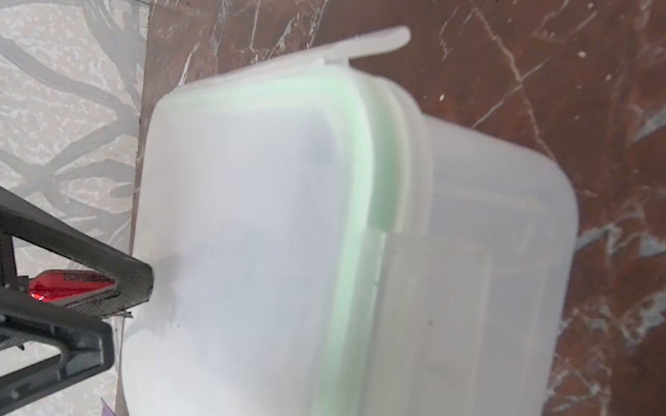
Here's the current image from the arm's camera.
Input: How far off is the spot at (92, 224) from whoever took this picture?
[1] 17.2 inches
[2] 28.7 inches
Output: [2]
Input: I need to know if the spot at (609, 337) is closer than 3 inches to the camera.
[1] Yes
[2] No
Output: [2]
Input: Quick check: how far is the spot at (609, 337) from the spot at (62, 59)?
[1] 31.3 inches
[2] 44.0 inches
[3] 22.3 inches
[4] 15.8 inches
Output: [1]
